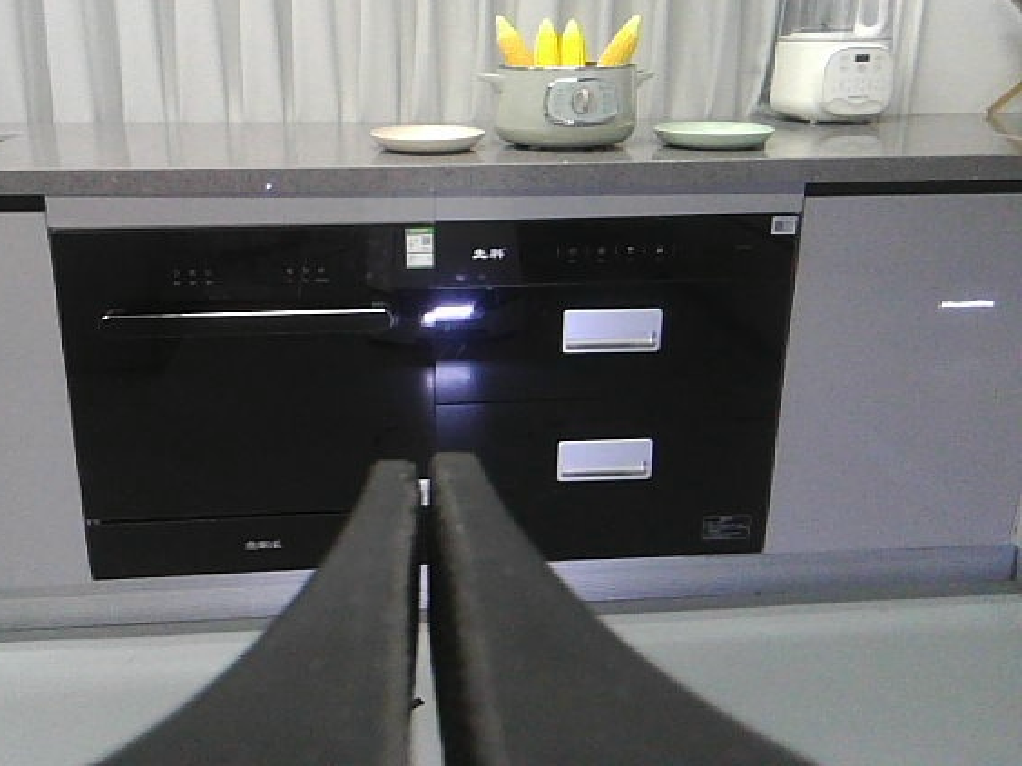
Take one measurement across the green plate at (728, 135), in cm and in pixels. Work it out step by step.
Actual size: about 18.3 cm
Edges: (656, 135), (772, 135)
Size in pixels = 772 - 656 = 116 px
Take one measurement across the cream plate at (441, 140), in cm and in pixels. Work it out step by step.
Actual size: about 17.4 cm
Edges: (374, 140), (480, 140)
Size in pixels = 480 - 374 = 106 px
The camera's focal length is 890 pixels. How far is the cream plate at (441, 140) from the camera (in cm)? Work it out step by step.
Depth = focal length * actual size / size in pixels = 890 * 17.4 / 106 = 146.1 cm
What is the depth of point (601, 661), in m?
0.071
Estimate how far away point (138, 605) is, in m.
1.567
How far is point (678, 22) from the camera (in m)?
1.951
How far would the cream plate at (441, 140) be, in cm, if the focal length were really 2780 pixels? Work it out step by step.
Depth = focal length * actual size / size in pixels = 2780 * 17.4 / 106 = 456.3 cm
